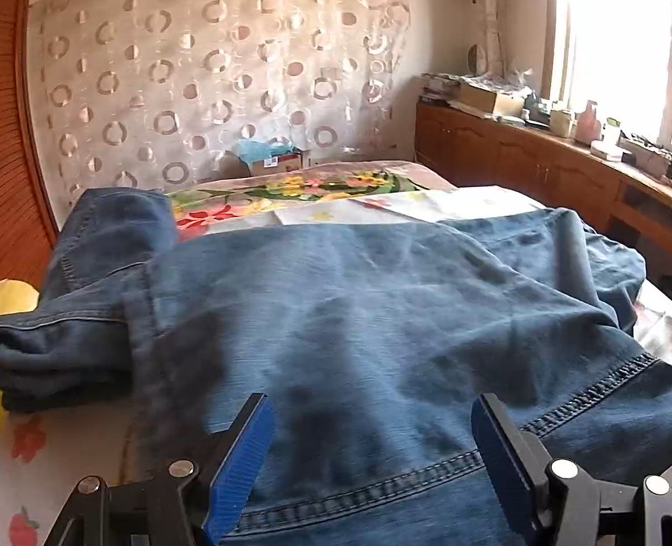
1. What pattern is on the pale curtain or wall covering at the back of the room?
Rings and round dots
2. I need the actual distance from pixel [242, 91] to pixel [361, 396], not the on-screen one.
~6.5ft
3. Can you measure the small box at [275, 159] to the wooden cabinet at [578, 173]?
~4.9ft
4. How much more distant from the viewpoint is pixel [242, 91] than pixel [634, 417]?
~5.3ft
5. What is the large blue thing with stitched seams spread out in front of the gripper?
It is a denim garment.
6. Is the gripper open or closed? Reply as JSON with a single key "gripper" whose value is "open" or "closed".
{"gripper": "open"}
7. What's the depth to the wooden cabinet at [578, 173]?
~3.8ft
